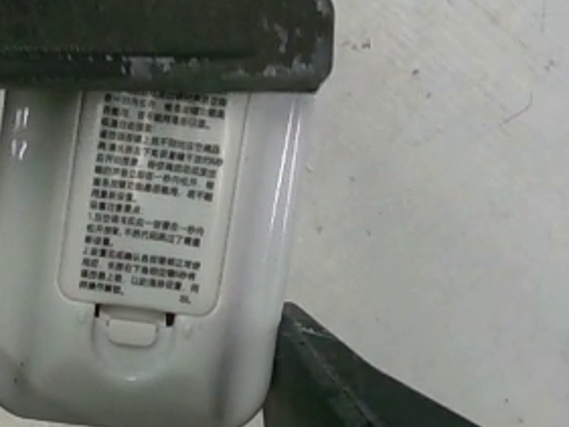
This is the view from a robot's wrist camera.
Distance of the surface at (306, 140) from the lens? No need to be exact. ~12cm
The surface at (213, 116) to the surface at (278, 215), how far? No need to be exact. ~2cm
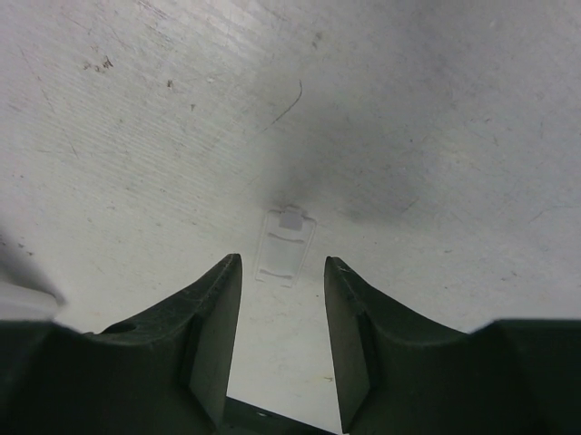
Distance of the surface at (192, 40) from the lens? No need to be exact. ~12cm
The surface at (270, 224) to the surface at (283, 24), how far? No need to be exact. ~9cm
